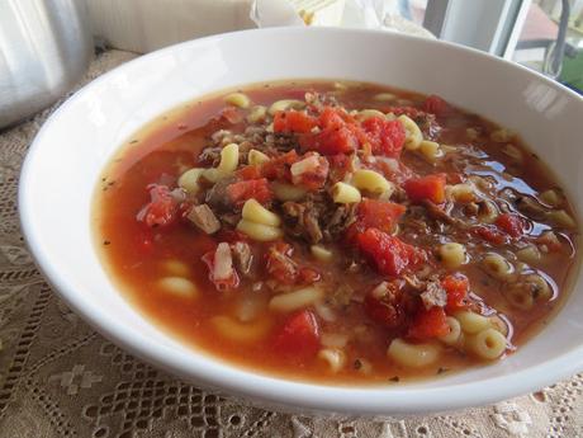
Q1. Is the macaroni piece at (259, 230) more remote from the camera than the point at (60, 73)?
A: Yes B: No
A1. B

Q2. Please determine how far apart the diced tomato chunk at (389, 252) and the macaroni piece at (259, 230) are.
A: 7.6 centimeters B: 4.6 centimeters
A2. B

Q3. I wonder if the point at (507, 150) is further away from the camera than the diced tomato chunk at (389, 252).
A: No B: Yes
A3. B

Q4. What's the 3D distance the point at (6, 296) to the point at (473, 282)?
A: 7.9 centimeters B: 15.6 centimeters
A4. B

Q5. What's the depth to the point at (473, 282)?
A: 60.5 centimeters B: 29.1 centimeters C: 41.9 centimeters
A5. B

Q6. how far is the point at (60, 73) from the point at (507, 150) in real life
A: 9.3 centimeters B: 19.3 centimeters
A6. B

